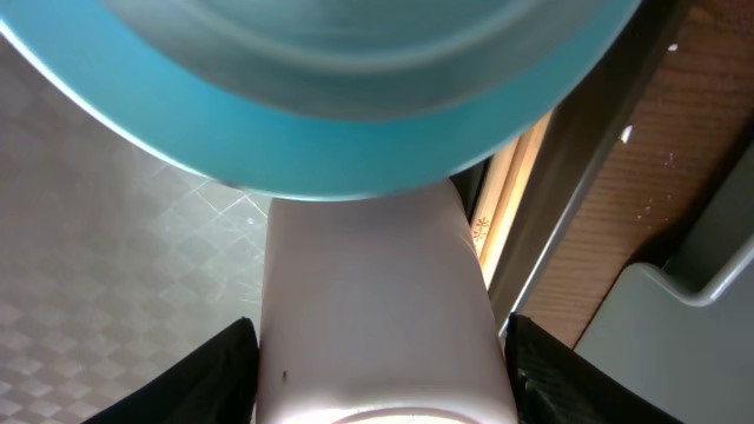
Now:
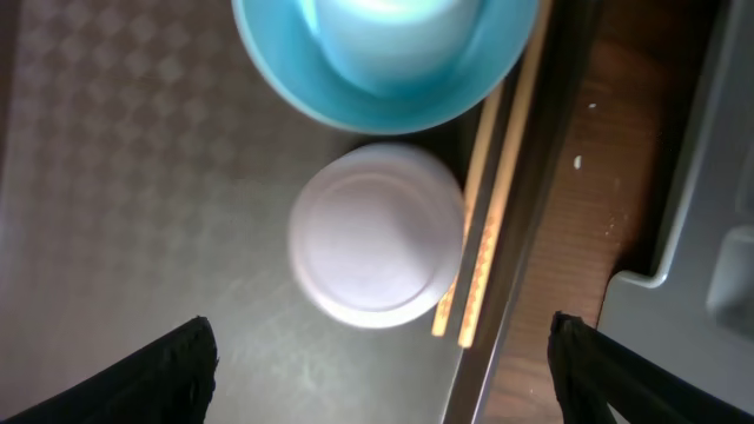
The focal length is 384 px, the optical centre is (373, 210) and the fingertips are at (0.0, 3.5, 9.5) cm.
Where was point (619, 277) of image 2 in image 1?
[639, 268]
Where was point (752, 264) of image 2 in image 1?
out of view
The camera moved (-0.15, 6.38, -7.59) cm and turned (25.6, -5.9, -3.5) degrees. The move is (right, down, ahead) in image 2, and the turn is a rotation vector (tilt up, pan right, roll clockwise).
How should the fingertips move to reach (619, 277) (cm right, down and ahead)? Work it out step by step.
Match in image 1: (639, 268)
Lens distortion: small
With the camera's turn undone = (639, 268) rotated by (-25.6, 5.9, 3.5) degrees = (761, 513)
Disparity in y = 513 - 277 = 236 px
Pixels from centre = 513 - 210 = 303 px
Depth = (focal length × move down - pixels from centre × move ahead) / disparity = (384 × 6.38 - 303 × (-7.59)) / 236 = (2449.92 - (-2299.77)) / 236 = 4749.69 / 236 = 20.1 cm
Right of the camera ≈ 13.0 cm
Down from the camera ≈ 3.6 cm
Offset = (right, down, depth) - fingertips = (13.0, 3.6, 20.1) - (0.0, 3.5, 9.5) = (13.0, 0.1, 10.6) cm
Would the fingertips close on that exact spot? no
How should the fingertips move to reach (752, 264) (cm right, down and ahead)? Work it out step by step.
Match in image 1: out of view, so can't triangulate
Estimated depth ≈ 14.3 cm
Right of the camera ≈ 14.3 cm
Down from the camera ≈ 2.0 cm
Offset = (right, down, depth) - fingertips = (14.3, 2.0, 14.3) - (0.0, 3.5, 9.5) = (14.3, -1.5, 4.8) cm
Would the fingertips close on that exact spot? no
